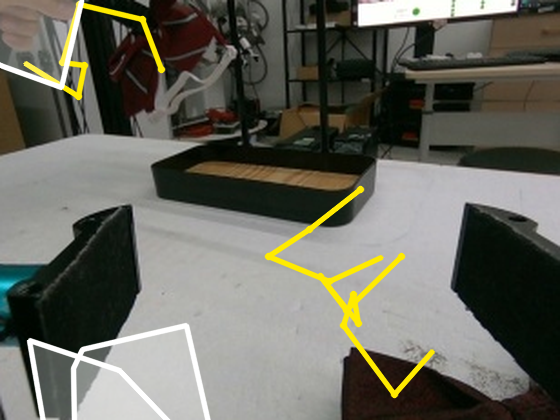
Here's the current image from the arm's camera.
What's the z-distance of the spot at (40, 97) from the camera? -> 2.009m
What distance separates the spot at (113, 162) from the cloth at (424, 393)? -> 0.466m
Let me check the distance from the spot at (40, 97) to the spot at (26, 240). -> 2.110m
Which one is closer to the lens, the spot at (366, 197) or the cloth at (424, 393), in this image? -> the cloth at (424, 393)
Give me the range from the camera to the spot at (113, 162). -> 0.502m
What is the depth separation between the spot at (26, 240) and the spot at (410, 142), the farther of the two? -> 2.506m
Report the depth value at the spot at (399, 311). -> 0.209m
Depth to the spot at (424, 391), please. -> 0.142m
